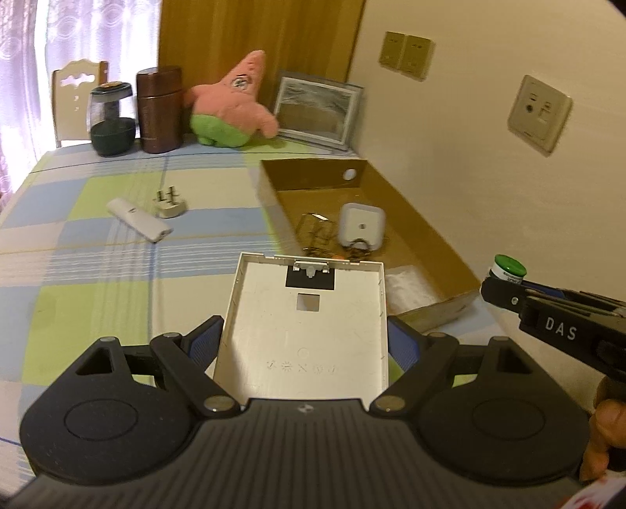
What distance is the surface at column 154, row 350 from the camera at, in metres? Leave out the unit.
0.082
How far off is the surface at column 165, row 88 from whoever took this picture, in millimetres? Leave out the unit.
515
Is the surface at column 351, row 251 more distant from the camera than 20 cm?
yes
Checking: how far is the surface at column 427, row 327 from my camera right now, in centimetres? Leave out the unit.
33.9
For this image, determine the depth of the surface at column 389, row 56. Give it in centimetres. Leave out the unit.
53.6
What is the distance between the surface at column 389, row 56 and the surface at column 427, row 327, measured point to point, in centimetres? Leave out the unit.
57.2
